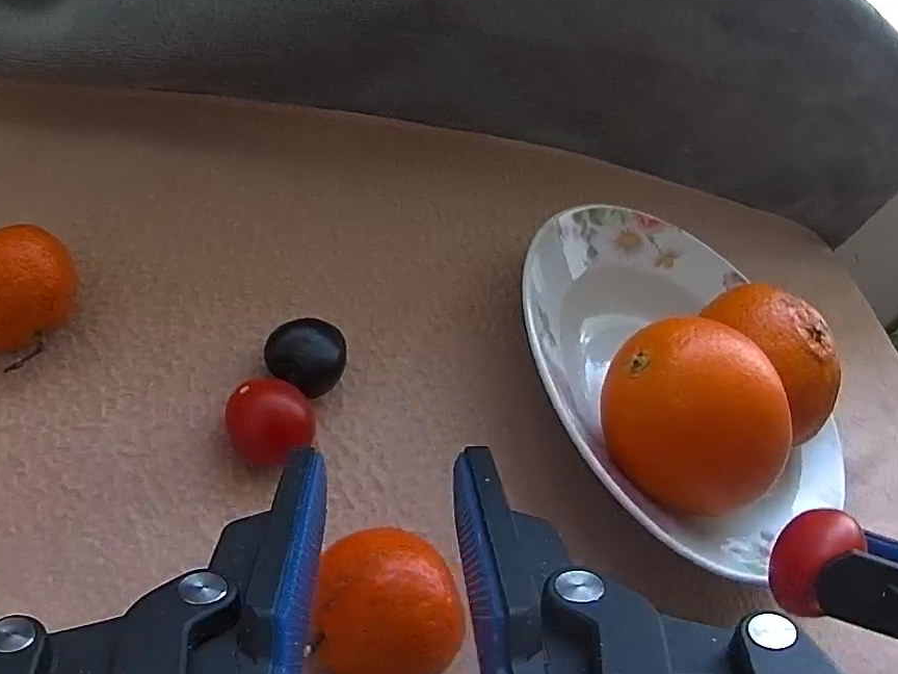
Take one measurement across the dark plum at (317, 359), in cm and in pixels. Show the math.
True span ≈ 2.4 cm
Edge pixels: (272, 332), (342, 374)
Span in pixels = √((342 − 272)² + (374 − 332)²) = 82 px
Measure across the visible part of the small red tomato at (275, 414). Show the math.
True span ≈ 2.4 cm
Edge pixels: (231, 447), (303, 395)
Span in pixels = √((303 − 231)² + (447 − 395)²) = 89 px
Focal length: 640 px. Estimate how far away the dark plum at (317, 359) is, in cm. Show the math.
Depth = focal length × true span / span in pixels = 640 × 2.4 / 82 = 18.7 cm
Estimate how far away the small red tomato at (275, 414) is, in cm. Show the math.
Depth = focal length × true span / span in pixels = 640 × 2.4 / 89 = 17.3 cm
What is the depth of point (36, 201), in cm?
19.9
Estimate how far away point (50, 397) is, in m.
0.16
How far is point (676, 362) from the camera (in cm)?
18.2
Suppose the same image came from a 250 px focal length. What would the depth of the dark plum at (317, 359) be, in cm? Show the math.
Depth = focal length × true span / span in pixels = 250 × 2.4 / 82 = 7.3 cm
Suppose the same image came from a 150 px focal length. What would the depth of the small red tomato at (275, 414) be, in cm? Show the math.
Depth = focal length × true span / span in pixels = 150 × 2.4 / 89 = 4.0 cm
